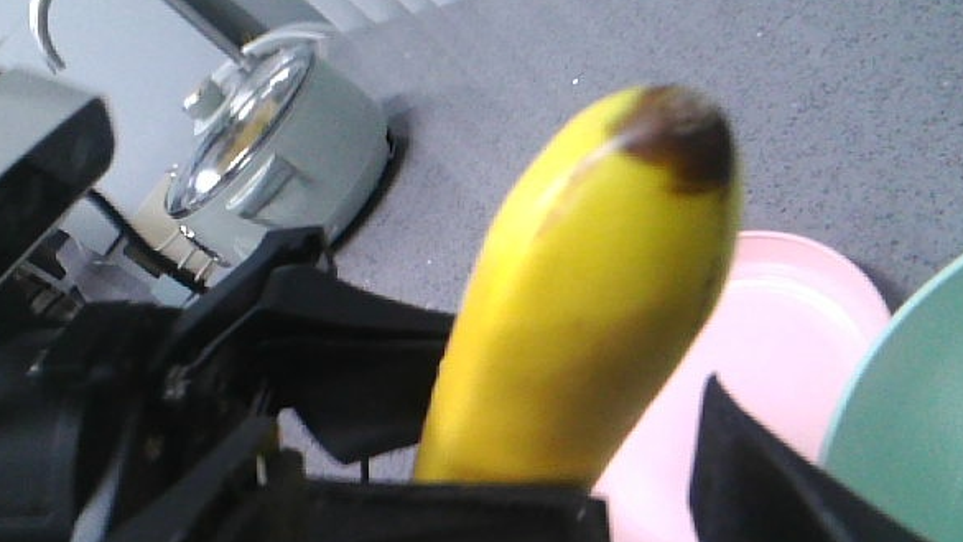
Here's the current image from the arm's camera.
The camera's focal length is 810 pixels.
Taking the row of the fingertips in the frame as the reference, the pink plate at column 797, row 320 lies above it.
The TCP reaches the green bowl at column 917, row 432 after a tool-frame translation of 13.5 cm right, 7.4 cm down and 12.4 cm forward.
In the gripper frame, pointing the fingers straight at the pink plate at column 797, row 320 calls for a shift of 15.1 cm right and 10.1 cm down.
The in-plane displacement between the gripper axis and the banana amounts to 1.4 cm right and 2.6 cm up.
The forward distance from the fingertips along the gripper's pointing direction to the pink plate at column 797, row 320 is 26.2 cm.
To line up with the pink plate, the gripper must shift right.
